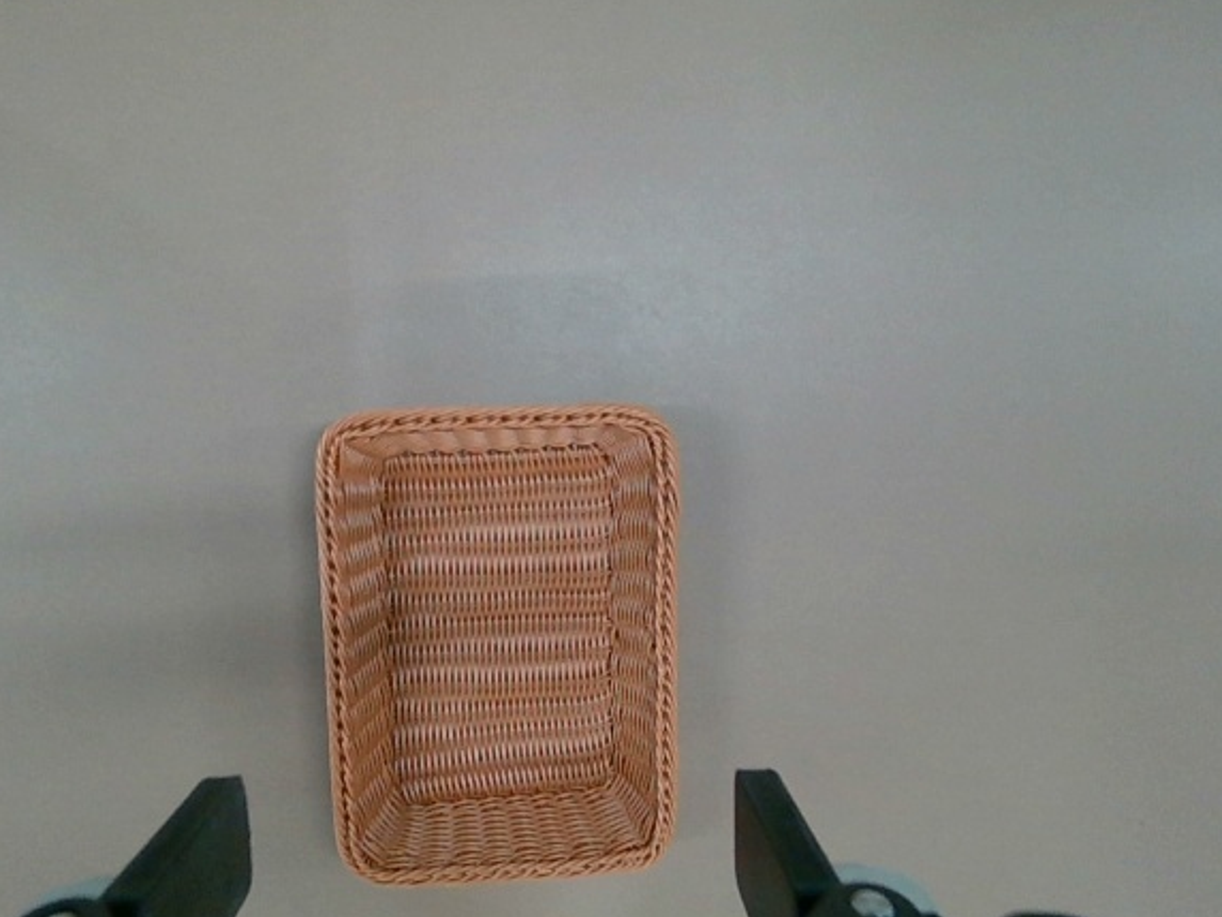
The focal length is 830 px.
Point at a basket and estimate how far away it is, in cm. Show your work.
Location: (496, 541)
Edge pixels: (493, 409), (511, 877)
Apparent span = sqrt((511 - 493)^2 + (877 - 409)^2) = 468 px
Real span ≈ 33.3 cm
Distance = focal length * real span / apparent span = 830 * 33.3 / 468 = 59.1 cm
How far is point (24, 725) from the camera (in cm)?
61.4
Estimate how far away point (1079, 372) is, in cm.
62.4
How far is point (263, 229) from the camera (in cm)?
57.8
